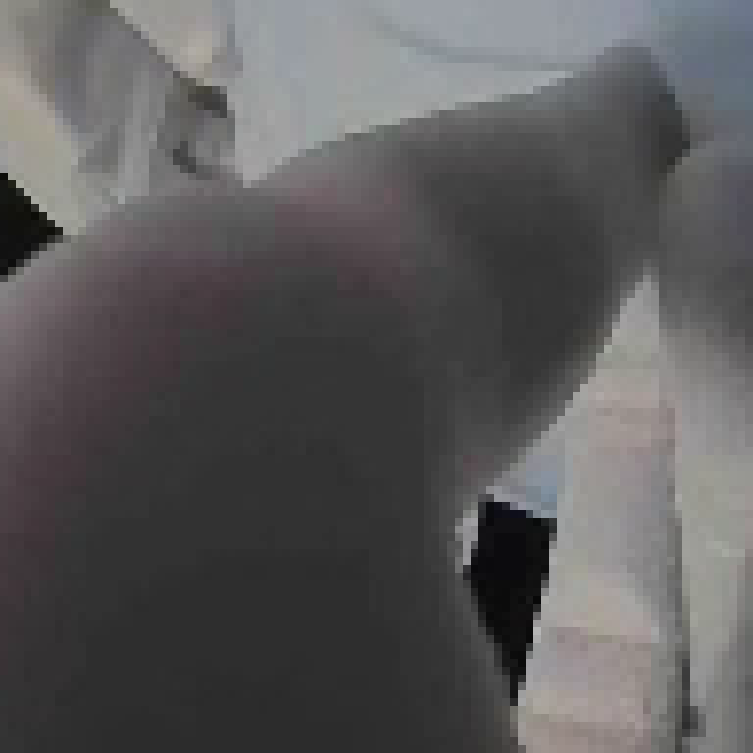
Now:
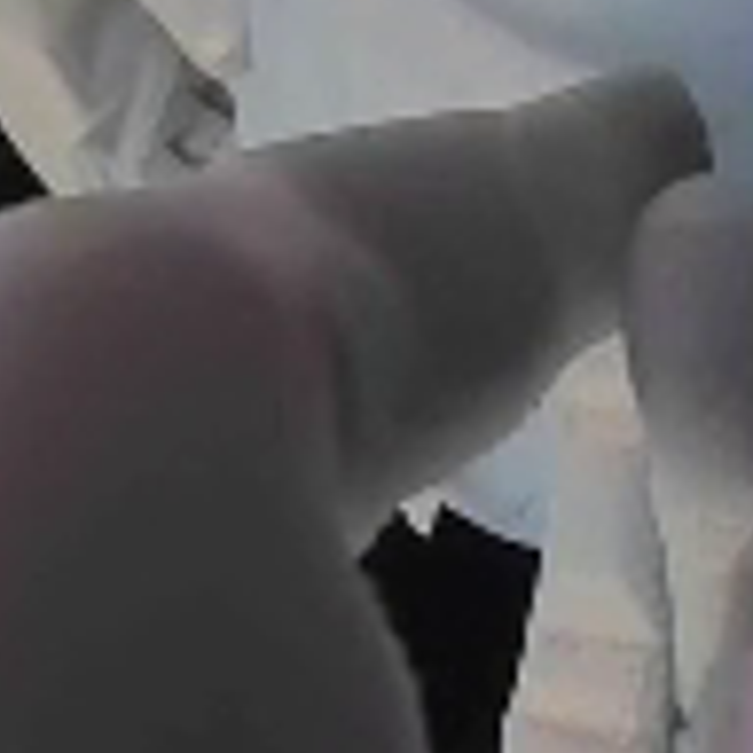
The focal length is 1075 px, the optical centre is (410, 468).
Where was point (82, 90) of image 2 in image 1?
[74, 113]
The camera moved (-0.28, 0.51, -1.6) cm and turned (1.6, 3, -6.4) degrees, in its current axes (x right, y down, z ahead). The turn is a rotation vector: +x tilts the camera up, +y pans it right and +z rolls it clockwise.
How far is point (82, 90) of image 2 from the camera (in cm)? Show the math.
Same point in image 1: (74, 113)
Lens distortion: too large to triangulate
Depth by eye ≈ 26.7 cm
